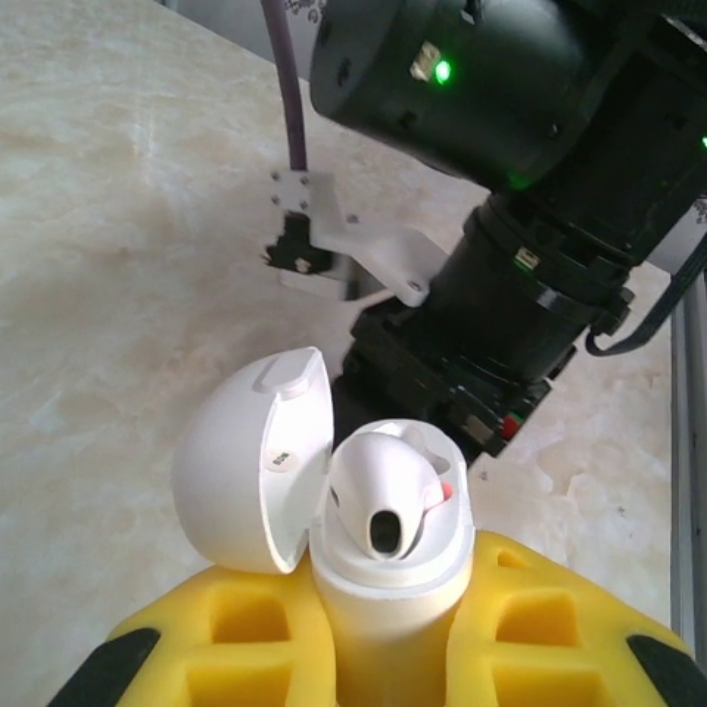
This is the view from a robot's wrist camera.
Query: To help a person at the camera spot the small white plastic earbud located at (385,485), should I tell them it's left or right of the lid located at (251,464)?
Result: right
Query: To avoid crossing, the arm entering from the image's left edge should take which object, the small white plastic earbud located at (385,485) or the lid located at (251,464)?
Result: the lid
